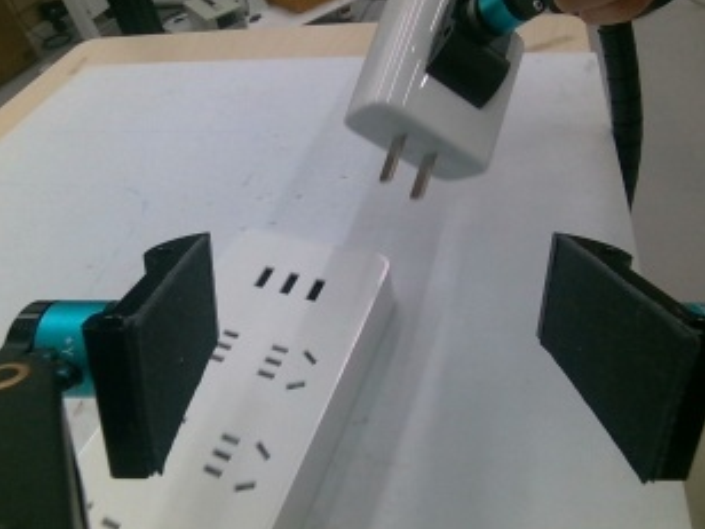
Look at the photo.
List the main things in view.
White plug, power strip, black gripper fingers, table
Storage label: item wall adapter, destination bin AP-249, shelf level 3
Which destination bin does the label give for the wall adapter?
The label gives bin AP-249 as the destination.
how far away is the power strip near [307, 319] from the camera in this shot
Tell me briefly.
Roughly 22.2 centimetres.
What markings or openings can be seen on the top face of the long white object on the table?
Its top face has groups of dark, narrow slots.
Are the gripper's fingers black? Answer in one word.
Yes
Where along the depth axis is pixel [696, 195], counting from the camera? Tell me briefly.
Maybe 117.1 centimetres.
